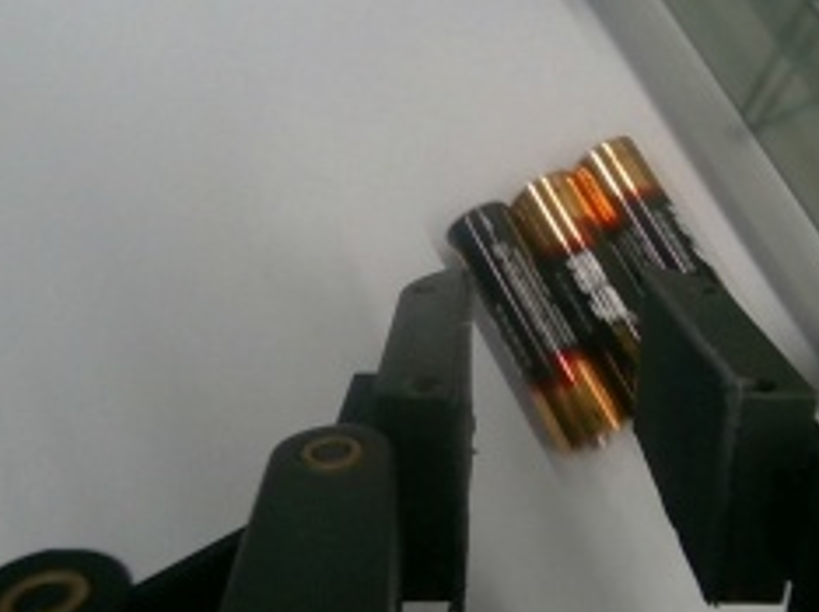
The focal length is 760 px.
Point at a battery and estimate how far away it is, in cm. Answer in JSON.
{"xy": [582, 410], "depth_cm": 13.6}
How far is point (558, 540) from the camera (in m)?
0.143
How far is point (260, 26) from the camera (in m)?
0.174
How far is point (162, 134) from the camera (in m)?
0.168
